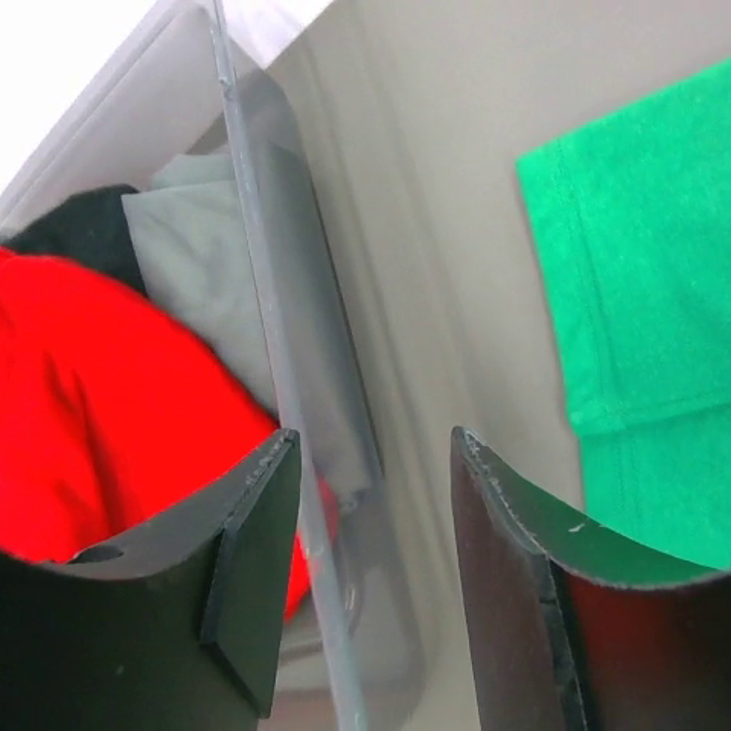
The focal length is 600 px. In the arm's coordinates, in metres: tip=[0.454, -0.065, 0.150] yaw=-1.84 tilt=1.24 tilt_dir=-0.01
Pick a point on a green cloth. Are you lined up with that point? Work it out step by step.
Green cloth: pixel (690, 213)
Where the gripper would land if lowered straight down: (558, 481)
Offset right in the picture ≈ 0.064 m
Offset up in the picture ≈ 0.099 m
Picture right, in the arm's axes = (cos(yaw), sin(yaw)) = (cos(-1.84), sin(-1.84)) = (-0.266, -0.964)
Picture up, in the arm's axes = (-sin(yaw), cos(yaw)) = (0.964, -0.266)
Move = offset right · picture right + offset up · picture up = 0.064 · (-0.266, -0.964) + 0.099 · (0.964, -0.266) = (0.078, -0.088) m
Goal = tip + move = (0.454, -0.065) + (0.078, -0.088) = (0.532, -0.153) m
Length of the move = √(0.078² + (-0.088)²) = 0.118 m
Lined up (within 0.02 m)? 0.118 ≥ 0.02, so no
